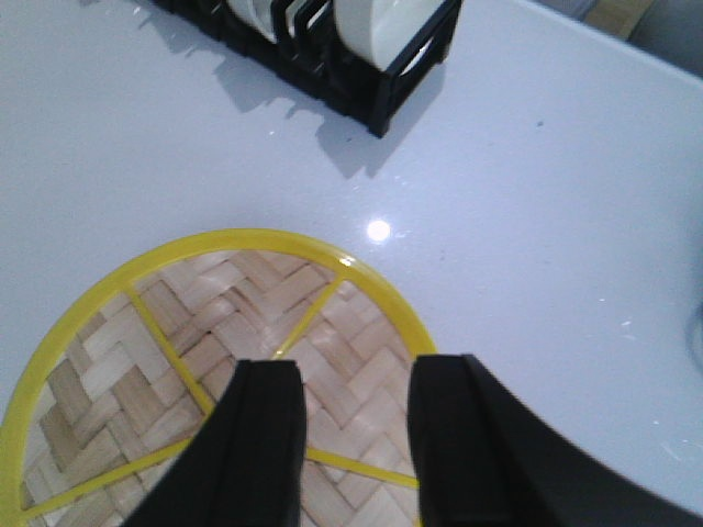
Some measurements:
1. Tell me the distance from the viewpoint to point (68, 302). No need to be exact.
Point (68, 302) has a depth from the camera of 42cm.
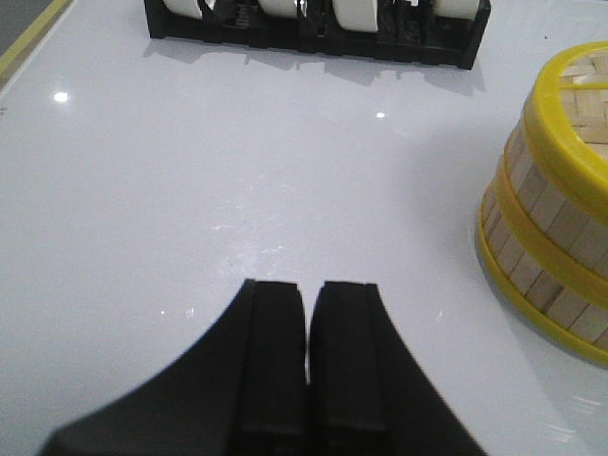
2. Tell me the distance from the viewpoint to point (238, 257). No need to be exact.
Point (238, 257) has a depth from the camera of 41cm.
